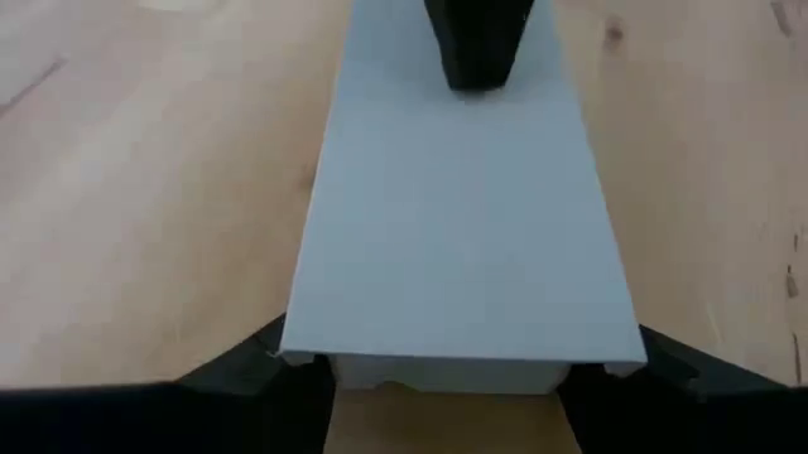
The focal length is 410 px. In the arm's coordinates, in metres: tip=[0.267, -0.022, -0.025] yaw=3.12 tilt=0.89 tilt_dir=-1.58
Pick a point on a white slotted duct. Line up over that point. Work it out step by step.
White slotted duct: at (461, 240)
Spot straight below the gripper: (445, 301)
Error right in the picture ≈ 0.001 m
Error up in the picture ≈ -0.001 m
Picture right, in the arm's axes = (cos(yaw), sin(yaw)) = (cos(3.12), sin(3.12)) = (-1.000, 0.022)
Picture up, in the arm's axes = (-sin(yaw), cos(yaw)) = (-0.022, -1.000)
Move = error right * picture right + error up * picture up = 0.001 * (-1.000, 0.022) + (-0.001) * (-0.022, -1.000) = (-0.001, 0.001) m
Goal = tip + move = (0.267, -0.022) + (-0.001, 0.001) = (0.266, -0.021) m
Length of the move = sqrt((-0.001)^2 + 0.001^2) = 0.001 m
Already lined up (within 0.02 m)? 0.001 < 0.02, so yes
